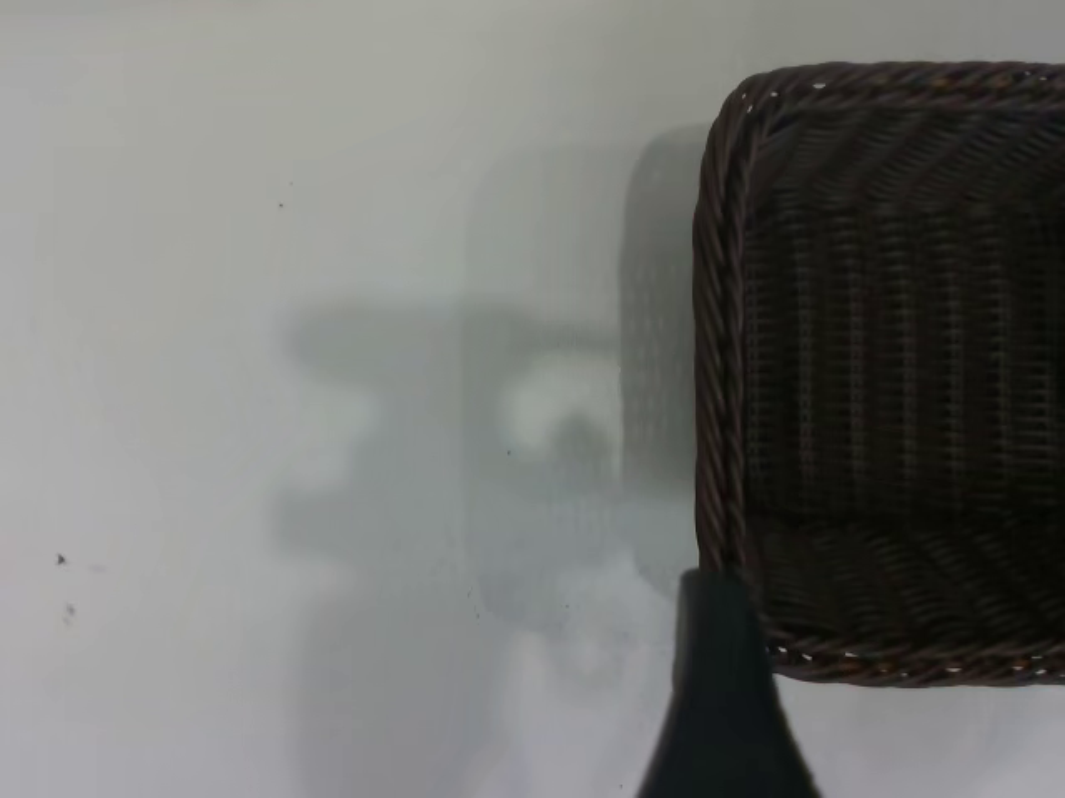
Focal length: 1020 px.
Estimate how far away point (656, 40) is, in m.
0.429
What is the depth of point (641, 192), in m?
0.428
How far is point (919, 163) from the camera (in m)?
0.381
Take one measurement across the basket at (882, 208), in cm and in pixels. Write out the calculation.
Physical span ≈ 20.0 cm
Opposite edges: (879, 65), (879, 685)
Span in the image = 685 - 65 = 620 px
